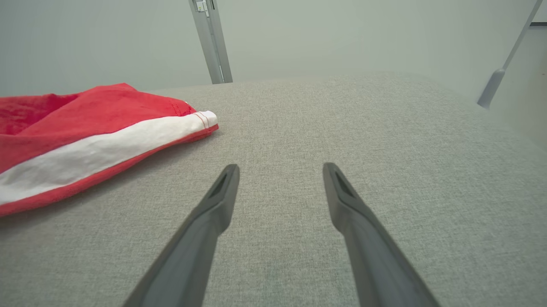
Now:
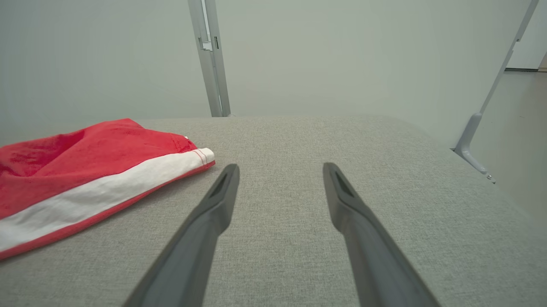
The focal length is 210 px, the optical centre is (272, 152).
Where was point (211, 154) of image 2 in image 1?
[213, 117]
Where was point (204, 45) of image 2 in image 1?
[198, 4]
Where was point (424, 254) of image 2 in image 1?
[458, 213]
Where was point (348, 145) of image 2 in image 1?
[365, 102]
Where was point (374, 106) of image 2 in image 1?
[388, 66]
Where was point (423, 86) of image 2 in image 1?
[442, 39]
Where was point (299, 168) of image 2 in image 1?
[311, 128]
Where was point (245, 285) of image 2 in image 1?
[260, 252]
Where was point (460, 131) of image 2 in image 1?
[480, 90]
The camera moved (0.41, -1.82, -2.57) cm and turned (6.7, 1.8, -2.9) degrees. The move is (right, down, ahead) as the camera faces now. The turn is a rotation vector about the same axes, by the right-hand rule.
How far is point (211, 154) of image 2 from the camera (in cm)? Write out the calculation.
Match in image 1: (213, 117)
Lens distortion: small
With the camera's turn undone = (213, 117) rotated by (-6.7, -1.8, 2.9) degrees = (208, 139)
Parallax in y = 139 - 154 = -15 px
Pixels from centre = 139 - 152 = -13 px
Depth = (focal length · move down - pixels from centre · move ahead) / parallax = (210 · (-1.82) - (-13) · (-2.57)) / (-15) = (-382.2 - 33.41) / (-15) = -415.61 / (-15) = 27.7 cm
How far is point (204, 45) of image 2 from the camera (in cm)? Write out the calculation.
Match in image 1: (198, 4)
Lens distortion: small
With the camera's turn undone = (198, 4) rotated by (-6.7, -1.8, 2.9) degrees = (203, 33)
Parallax in y = 33 - 45 = -12 px
Pixels from centre = 33 - 152 = -119 px
Depth = (focal length · move down - pixels from centre · move ahead) / parallax = (210 · (-1.82) - (-119) · (-2.57)) / (-12) = (-382.2 - 305.83) / (-12) = -688.03 / (-12) = 57.3 cm
